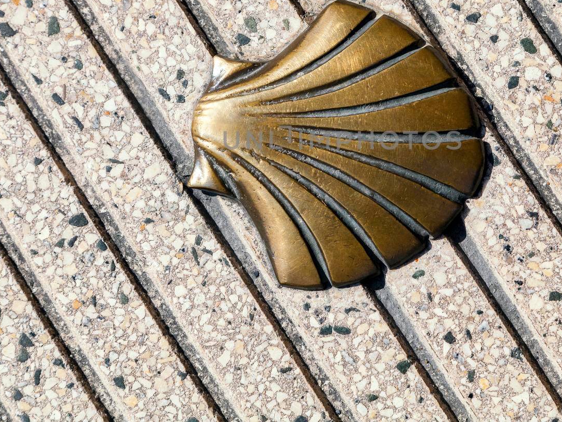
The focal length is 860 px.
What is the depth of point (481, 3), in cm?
31.6
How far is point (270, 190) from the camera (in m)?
0.303
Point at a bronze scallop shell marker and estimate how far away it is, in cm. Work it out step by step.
Pixel: (340, 147)
Edges: (196, 156), (479, 139)
Span in pixels = √((479 − 196)² + (156 − 139)²) = 284 px
Actual span ≈ 10.0 cm
Depth = focal length × actual span ÷ span in pixels = 860 × 10.0 ÷ 284 = 30.3 cm
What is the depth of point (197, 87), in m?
0.312
